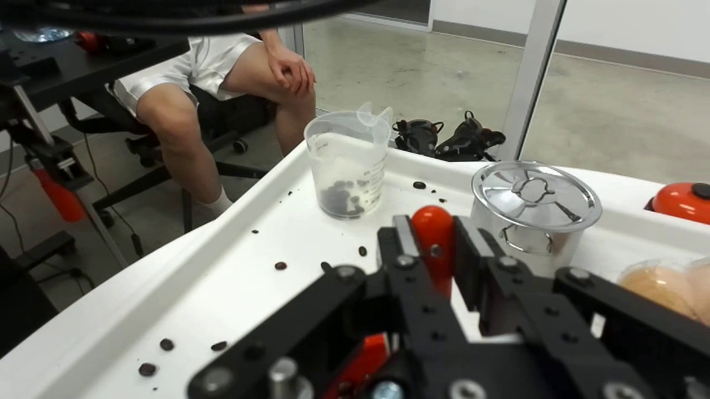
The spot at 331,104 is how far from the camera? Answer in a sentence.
The distance from the camera to the spot at 331,104 is 220.1 centimeters.

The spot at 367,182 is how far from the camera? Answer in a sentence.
The distance from the camera to the spot at 367,182 is 38.8 centimeters.

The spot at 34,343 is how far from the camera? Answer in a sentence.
The distance from the camera to the spot at 34,343 is 30.6 centimeters.

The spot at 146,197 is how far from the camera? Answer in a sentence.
The distance from the camera to the spot at 146,197 is 151.8 centimeters.

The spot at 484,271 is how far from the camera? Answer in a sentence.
The distance from the camera to the spot at 484,271 is 13.2 centimeters.

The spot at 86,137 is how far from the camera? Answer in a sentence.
The distance from the camera to the spot at 86,137 is 182.2 centimeters.

